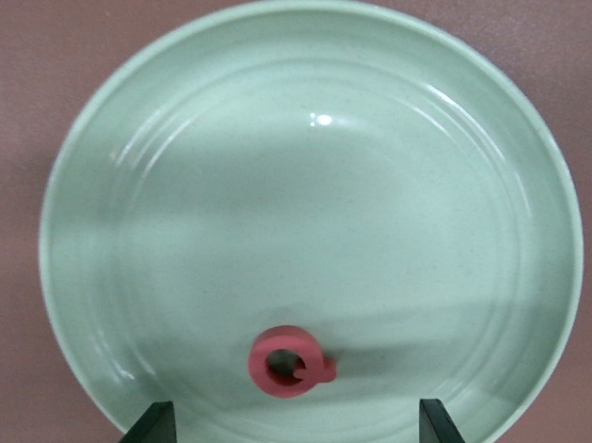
<question>How far is the pink letter at (290, 363) from where the fingertips are in m?</question>
<answer>Approx. 0.023 m</answer>
